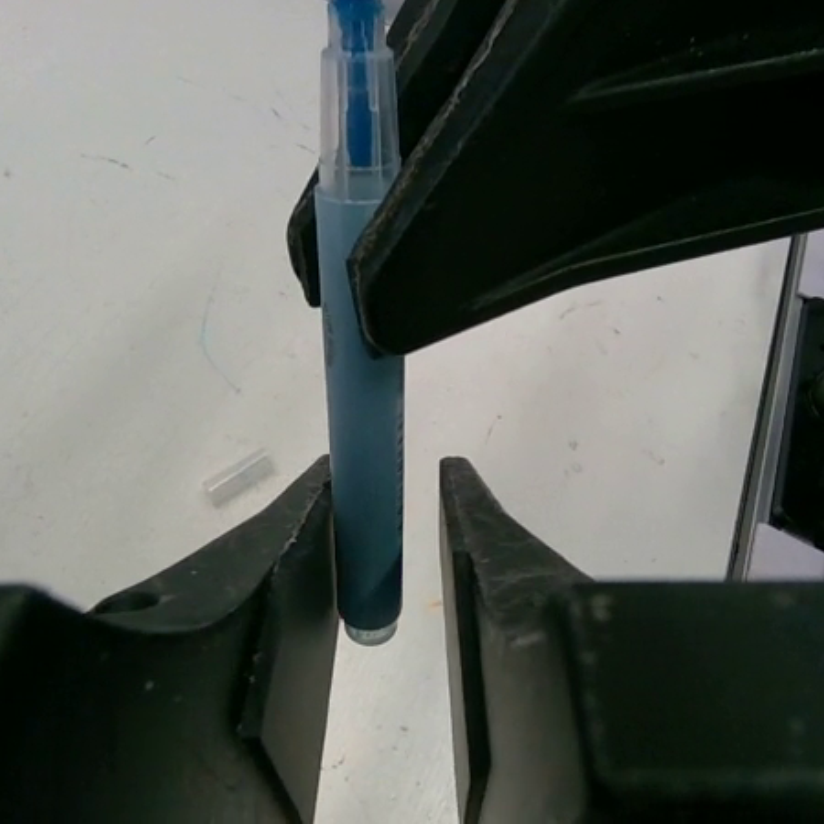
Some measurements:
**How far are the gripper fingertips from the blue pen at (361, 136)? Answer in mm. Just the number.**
82

